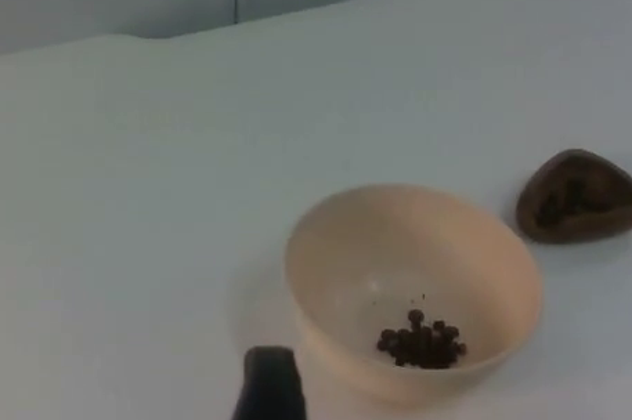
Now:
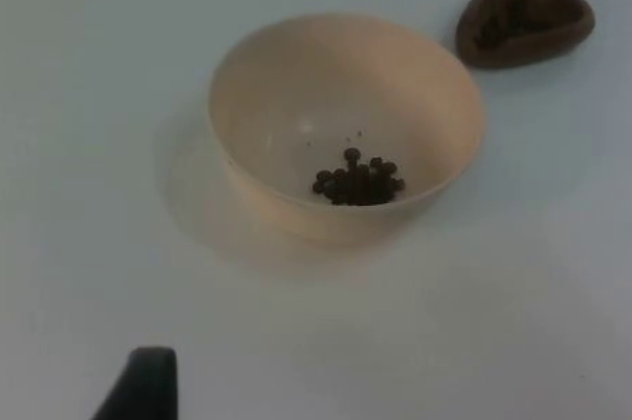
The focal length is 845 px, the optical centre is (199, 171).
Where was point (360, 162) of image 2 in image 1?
[423, 324]
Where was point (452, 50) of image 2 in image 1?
[513, 225]
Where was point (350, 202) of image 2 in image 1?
[414, 363]
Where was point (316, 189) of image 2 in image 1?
[380, 347]
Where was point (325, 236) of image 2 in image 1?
[390, 394]
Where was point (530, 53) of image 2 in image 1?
[587, 232]
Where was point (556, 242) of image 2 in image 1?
[612, 417]
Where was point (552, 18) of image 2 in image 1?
[609, 200]
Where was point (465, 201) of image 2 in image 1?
[524, 370]
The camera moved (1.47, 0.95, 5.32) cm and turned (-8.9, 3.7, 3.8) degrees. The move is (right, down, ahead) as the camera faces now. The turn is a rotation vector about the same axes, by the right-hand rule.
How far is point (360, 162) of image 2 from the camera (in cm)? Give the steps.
In image 1: (423, 324)
Lens distortion: small
With the camera's turn undone = (423, 324) rotated by (8.9, -3.7, -3.8) degrees = (368, 177)
Disparity in y = 177 - 162 = 15 px
Pixels from centre = 177 - 171 = 6 px
Depth = (focal length * move down - pixels from centre * move ahead) / disparity = (845 * 0.95 - 6 * 5.32) / 15 = (802.75 - 31.92) / 15 = 770.83 / 15 = 51.4 cm
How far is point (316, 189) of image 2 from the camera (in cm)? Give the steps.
In image 1: (380, 347)
Lens distortion: small
With the camera's turn undone = (380, 347) rotated by (8.9, -3.7, -3.8) degrees = (327, 202)
Disparity in y = 202 - 189 = 13 px
Pixels from centre = 202 - 171 = 31 px
Depth = (focal length * move down - pixels from centre * move ahead) / disparity = (845 * 0.95 - 31 * 5.32) / 13 = (802.75 - 164.92) / 13 = 637.83 / 13 = 49.1 cm
